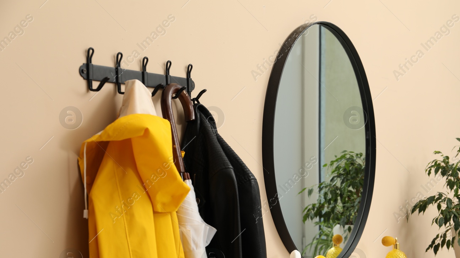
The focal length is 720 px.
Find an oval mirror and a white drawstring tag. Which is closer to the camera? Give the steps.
Oval mirror: pixel (319, 142), depth ≈ 222.6 cm
White drawstring tag: pixel (85, 181), depth ≈ 154.9 cm
Depths: 154.9 < 222.6
Answer: white drawstring tag
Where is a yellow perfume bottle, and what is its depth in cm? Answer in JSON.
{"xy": [394, 254], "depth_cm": 240.2}
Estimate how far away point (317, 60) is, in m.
2.219
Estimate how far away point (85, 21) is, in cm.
158.4
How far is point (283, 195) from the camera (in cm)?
206.6
